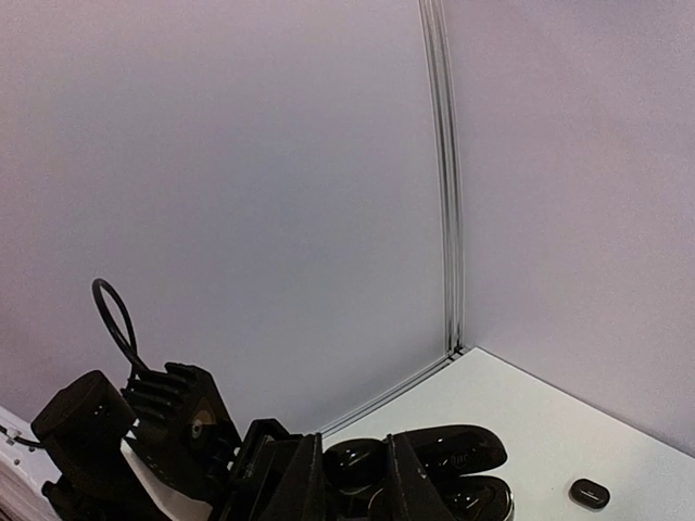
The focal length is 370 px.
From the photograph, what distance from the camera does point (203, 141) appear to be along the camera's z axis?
0.465m

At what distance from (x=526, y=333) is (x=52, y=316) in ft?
2.691

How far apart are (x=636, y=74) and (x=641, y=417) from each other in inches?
22.20

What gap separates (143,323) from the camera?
472 mm

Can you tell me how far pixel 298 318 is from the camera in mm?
617

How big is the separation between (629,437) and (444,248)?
54.1 cm

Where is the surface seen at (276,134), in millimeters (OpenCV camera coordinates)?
(-107, -186, 521)

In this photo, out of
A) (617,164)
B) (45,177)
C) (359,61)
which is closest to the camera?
(45,177)

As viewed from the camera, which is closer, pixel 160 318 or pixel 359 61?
pixel 160 318

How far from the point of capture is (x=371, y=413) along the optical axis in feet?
2.218

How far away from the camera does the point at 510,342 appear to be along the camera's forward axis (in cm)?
72.2

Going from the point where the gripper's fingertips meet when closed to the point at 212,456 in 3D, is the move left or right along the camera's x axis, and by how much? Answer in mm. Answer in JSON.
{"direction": "left", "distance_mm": 52}

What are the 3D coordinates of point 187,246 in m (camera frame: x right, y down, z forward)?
(-0.227, -0.018, 0.488)

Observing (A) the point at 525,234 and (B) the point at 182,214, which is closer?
(B) the point at 182,214

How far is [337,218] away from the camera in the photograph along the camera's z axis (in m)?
0.614

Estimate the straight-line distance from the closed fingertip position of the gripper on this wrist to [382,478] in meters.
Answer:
0.011

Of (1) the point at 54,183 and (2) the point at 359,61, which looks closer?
(1) the point at 54,183

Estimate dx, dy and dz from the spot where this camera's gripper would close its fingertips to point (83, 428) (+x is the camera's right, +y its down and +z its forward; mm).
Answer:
(-139, 35, 51)

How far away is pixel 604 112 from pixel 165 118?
0.617 meters

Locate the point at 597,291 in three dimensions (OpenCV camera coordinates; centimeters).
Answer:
(41.3, 5.2, 51.8)

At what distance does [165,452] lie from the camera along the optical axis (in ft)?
0.306

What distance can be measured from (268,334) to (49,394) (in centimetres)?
37.7

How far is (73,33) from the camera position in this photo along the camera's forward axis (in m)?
0.321

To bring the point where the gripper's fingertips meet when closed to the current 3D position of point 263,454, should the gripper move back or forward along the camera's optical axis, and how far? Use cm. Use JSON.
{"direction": "forward", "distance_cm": 6.8}

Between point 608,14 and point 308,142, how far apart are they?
49.9 cm

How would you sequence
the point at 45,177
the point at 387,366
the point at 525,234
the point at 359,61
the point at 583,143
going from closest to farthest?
the point at 45,177, the point at 583,143, the point at 359,61, the point at 525,234, the point at 387,366

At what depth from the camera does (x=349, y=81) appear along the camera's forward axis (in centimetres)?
56.4
